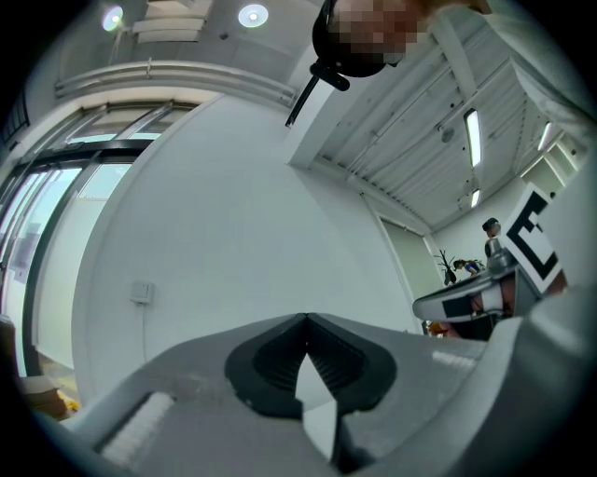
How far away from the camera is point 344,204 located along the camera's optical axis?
138.2 cm

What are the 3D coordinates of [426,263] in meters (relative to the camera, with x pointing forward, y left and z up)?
(2.687, -2.960, -0.493)

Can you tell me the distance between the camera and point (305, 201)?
3.524 ft

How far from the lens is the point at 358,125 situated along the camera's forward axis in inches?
45.29

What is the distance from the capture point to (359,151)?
1.423 metres

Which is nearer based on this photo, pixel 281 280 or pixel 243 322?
pixel 243 322

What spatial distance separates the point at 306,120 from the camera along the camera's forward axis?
0.984 meters

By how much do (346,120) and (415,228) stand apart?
3.267 m

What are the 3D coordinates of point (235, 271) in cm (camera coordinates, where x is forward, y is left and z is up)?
(58.5, 29.8, -13.0)

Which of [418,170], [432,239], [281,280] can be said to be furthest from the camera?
[432,239]

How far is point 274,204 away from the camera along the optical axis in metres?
0.895

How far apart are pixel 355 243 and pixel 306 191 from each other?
0.612 m

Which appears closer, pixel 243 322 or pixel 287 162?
pixel 243 322

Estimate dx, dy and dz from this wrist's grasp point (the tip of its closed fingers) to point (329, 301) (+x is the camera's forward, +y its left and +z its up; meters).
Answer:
(0.642, -0.146, -0.281)

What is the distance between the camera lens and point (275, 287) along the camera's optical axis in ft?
2.108

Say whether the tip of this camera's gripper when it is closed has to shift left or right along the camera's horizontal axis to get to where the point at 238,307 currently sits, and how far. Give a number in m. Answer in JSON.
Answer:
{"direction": "left", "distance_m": 0.272}

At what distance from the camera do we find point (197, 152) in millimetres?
771

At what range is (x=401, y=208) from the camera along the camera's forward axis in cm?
234.2

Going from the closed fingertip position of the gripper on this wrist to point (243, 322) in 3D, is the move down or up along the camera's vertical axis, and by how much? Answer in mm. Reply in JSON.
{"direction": "down", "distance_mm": 273}

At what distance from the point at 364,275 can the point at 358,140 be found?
142.7 centimetres

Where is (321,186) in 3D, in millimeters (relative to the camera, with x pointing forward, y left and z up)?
(1318, -186, 550)

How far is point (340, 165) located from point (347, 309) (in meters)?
1.606

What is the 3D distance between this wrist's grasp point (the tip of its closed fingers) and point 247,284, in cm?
55.3

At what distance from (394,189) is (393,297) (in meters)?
1.889

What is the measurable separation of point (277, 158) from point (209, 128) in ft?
2.440

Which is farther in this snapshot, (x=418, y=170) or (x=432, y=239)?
(x=432, y=239)

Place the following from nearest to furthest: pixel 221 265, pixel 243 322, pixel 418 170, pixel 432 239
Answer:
1. pixel 243 322
2. pixel 221 265
3. pixel 418 170
4. pixel 432 239
